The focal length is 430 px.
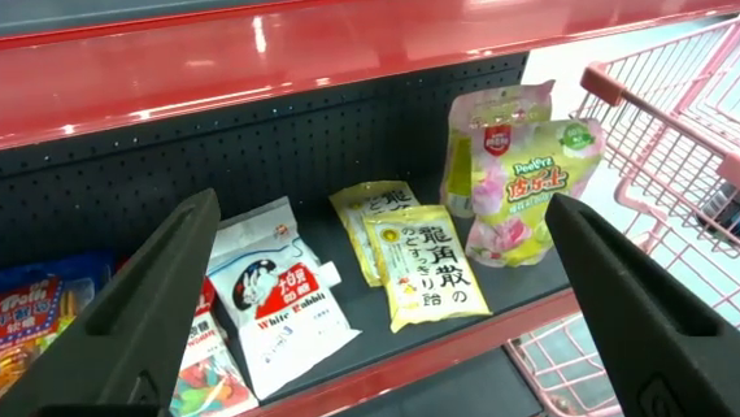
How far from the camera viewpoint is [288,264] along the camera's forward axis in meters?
0.537

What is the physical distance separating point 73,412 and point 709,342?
0.354 feet

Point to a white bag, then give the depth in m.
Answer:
[279,304], 0.505 m

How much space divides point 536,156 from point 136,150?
0.494m

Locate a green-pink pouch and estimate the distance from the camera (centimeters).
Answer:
[517, 179], 53.5 centimeters

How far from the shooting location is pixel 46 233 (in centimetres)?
52.7

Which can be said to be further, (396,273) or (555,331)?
(555,331)

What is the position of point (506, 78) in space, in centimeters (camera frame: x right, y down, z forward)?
(21.9, -20.7, 69.5)

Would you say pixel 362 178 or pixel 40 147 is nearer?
pixel 40 147

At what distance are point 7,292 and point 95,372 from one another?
1.945 feet

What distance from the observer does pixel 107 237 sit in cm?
56.6

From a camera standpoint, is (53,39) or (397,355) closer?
(53,39)

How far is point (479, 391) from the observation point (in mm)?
880

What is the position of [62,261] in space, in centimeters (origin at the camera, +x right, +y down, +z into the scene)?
(-40.5, 7.0, 53.7)

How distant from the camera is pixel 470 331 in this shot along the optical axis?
21.37 inches

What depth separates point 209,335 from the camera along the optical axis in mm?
469

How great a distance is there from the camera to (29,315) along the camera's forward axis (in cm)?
47.9

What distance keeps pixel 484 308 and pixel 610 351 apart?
47.0 centimetres

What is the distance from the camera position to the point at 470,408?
85.7 centimetres
